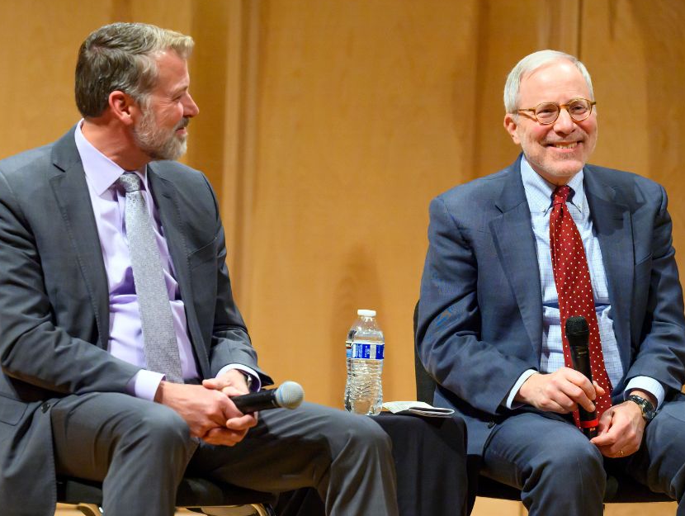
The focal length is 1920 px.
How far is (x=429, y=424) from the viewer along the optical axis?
457cm

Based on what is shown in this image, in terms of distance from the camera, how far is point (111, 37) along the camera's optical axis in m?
4.76

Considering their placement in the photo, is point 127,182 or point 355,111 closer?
point 127,182

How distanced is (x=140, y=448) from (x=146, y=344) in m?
0.66

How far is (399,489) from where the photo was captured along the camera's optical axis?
14.9 feet

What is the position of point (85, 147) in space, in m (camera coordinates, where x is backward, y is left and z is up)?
(-4.69, 0.63, 0.27)

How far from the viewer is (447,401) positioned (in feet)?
16.9

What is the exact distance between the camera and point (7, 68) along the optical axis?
715 cm

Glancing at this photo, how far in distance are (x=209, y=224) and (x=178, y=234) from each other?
0.69 feet

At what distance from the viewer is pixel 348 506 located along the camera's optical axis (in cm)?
417

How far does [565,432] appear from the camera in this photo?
4.54 metres

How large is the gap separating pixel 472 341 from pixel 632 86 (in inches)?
97.7

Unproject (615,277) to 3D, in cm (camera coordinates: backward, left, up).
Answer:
(-511, -72, -5)

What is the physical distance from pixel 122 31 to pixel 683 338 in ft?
5.55

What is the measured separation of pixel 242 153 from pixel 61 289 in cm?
304

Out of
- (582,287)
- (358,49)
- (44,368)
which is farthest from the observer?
(358,49)

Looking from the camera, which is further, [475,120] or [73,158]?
[475,120]

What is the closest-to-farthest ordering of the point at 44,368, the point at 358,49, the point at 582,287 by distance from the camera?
the point at 44,368 < the point at 582,287 < the point at 358,49

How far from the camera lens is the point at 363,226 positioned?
290 inches

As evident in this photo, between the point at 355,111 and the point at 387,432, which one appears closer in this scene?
the point at 387,432

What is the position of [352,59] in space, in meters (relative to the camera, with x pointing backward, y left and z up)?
(-7.34, -0.04, 0.76)

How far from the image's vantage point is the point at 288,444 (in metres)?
4.33

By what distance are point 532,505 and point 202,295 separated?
101 centimetres
